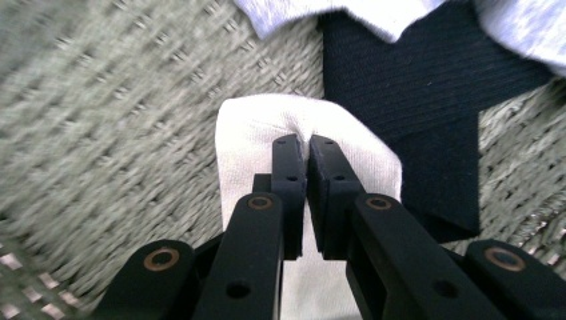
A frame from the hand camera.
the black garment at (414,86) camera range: 11.6 centimetres
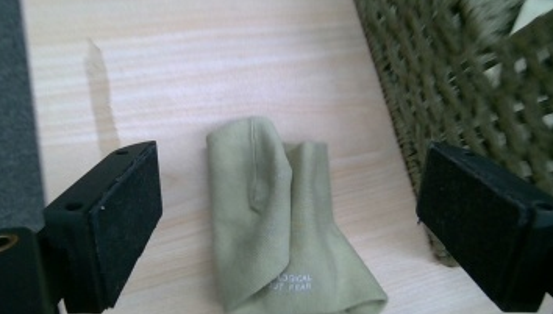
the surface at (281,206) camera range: 15.7 centimetres
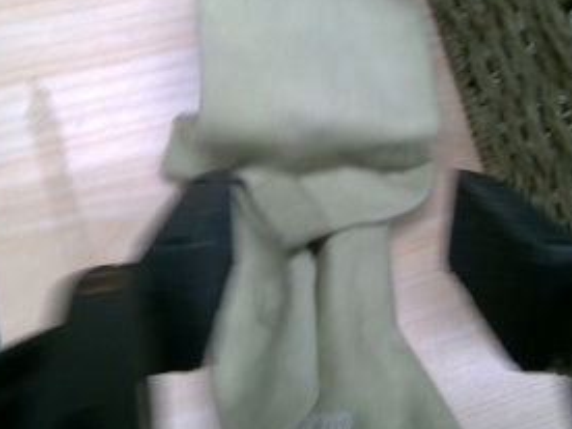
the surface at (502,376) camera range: 16.3 centimetres
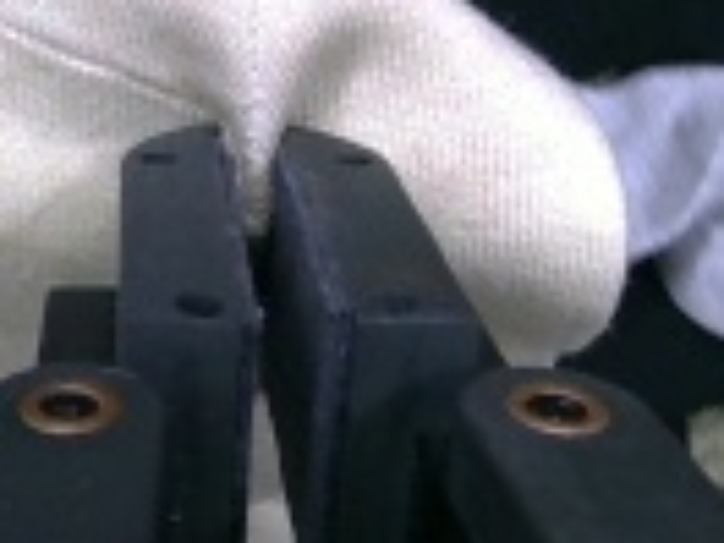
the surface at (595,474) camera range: 7.3 centimetres
